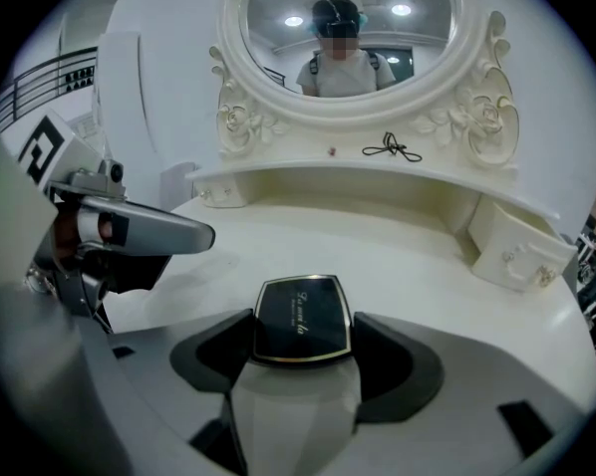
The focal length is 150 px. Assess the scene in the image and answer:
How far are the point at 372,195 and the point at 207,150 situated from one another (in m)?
0.543

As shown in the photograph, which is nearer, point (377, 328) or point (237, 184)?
point (377, 328)

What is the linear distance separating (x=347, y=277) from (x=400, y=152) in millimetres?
187

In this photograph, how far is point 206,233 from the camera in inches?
4.53

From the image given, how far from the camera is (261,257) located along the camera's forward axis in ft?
0.589

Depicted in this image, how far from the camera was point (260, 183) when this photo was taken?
0.330 m

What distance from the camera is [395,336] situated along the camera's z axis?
0.050 meters

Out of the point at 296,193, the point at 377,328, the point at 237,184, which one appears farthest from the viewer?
the point at 296,193

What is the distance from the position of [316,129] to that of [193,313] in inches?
13.40

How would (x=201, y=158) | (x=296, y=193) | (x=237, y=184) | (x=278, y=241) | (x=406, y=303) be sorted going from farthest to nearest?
1. (x=201, y=158)
2. (x=296, y=193)
3. (x=237, y=184)
4. (x=278, y=241)
5. (x=406, y=303)

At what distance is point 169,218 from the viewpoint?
0.090m

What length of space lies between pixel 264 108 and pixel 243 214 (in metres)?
0.233

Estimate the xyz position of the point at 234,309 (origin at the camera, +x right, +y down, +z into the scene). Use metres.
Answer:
(-0.059, 0.066, 0.127)

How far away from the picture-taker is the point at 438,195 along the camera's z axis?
0.199 metres

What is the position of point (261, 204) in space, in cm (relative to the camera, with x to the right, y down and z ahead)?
(-7.7, -7.0, 30.8)

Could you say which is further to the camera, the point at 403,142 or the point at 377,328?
the point at 403,142

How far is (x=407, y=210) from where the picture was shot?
8.89 inches

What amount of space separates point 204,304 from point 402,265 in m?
0.211

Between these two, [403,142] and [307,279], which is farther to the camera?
[403,142]

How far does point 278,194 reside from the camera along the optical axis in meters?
0.339

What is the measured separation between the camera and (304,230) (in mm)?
213

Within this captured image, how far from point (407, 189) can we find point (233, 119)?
405 millimetres

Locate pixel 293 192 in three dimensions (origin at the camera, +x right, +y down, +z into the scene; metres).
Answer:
(-0.011, -0.104, 0.336)
